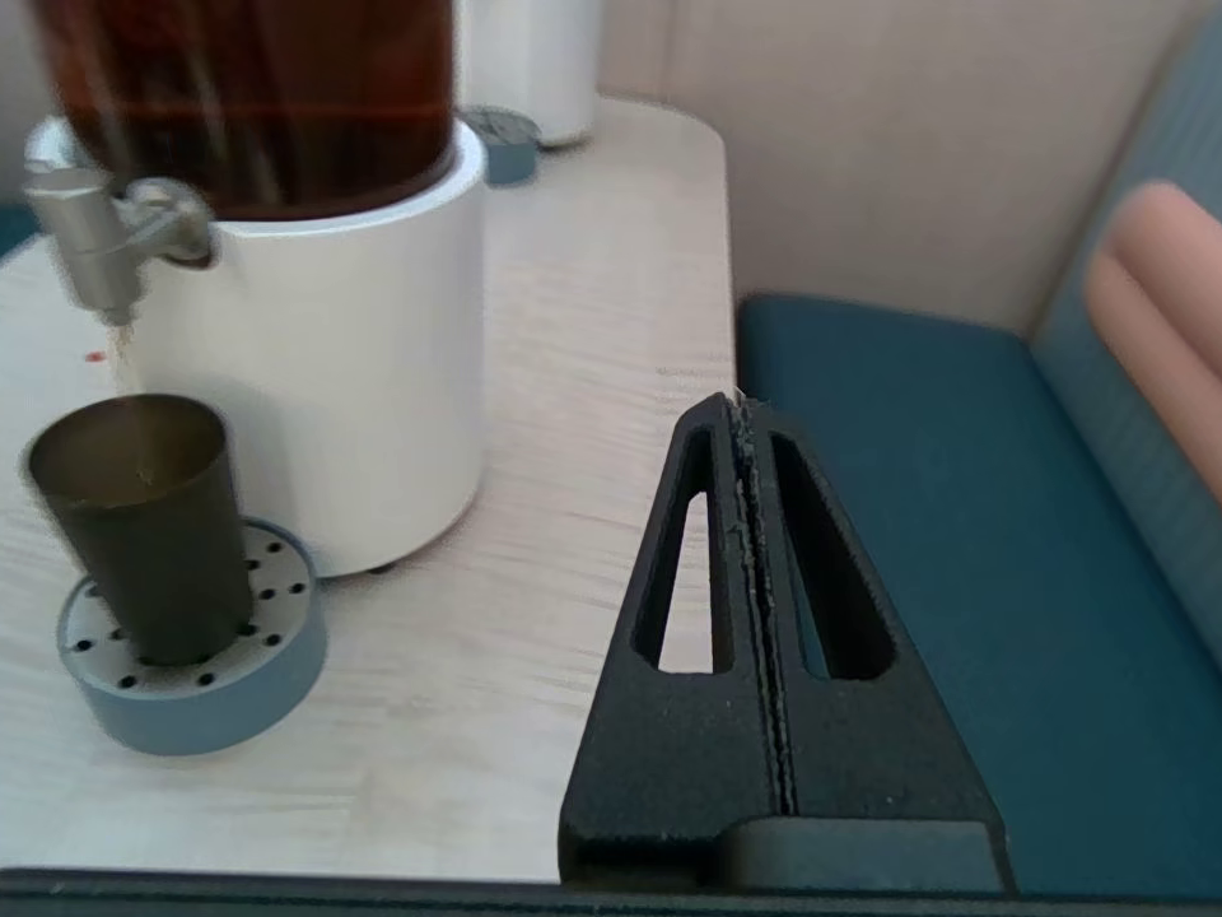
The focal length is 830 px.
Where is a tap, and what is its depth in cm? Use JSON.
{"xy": [110, 231], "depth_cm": 30.6}
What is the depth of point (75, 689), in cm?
43.1
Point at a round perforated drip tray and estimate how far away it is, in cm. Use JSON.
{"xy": [172, 708], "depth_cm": 38.6}
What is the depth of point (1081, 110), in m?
1.32
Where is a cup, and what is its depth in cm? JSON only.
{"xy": [126, 460], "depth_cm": 37.2}
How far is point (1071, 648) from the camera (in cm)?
96.1
